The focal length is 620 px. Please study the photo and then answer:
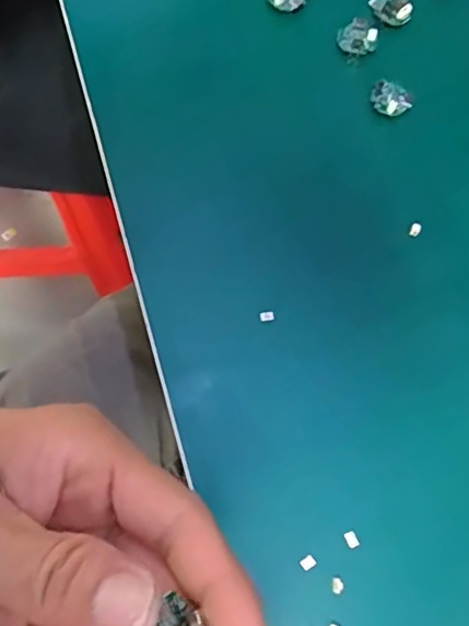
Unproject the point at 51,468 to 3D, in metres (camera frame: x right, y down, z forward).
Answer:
(-0.053, 0.045, 0.176)

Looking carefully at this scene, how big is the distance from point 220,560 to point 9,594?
0.057 meters

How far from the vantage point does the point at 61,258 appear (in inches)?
37.31

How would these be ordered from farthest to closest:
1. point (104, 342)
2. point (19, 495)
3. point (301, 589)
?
point (104, 342) → point (301, 589) → point (19, 495)

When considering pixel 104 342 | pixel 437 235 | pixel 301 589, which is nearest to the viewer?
pixel 301 589

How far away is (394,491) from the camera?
310mm

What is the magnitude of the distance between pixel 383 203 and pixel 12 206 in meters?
0.916

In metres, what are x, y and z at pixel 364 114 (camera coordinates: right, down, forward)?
(0.078, -0.119, 0.371)

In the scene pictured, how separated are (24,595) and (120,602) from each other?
2.5cm

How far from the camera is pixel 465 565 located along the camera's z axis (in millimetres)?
298

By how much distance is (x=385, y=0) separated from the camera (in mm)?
394

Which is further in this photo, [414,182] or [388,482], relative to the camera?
[414,182]

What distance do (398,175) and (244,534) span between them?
0.217 m

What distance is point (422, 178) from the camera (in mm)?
361

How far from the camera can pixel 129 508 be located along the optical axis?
0.178m

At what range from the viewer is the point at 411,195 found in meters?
0.357

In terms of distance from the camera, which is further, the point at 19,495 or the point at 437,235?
the point at 437,235

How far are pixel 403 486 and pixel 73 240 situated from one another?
0.725 meters

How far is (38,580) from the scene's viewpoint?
0.158 meters

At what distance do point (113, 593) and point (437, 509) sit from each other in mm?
200

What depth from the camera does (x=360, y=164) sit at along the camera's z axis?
1.196ft

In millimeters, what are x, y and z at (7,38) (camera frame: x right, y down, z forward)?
(-193, -232, 516)

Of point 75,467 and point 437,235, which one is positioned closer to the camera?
point 75,467
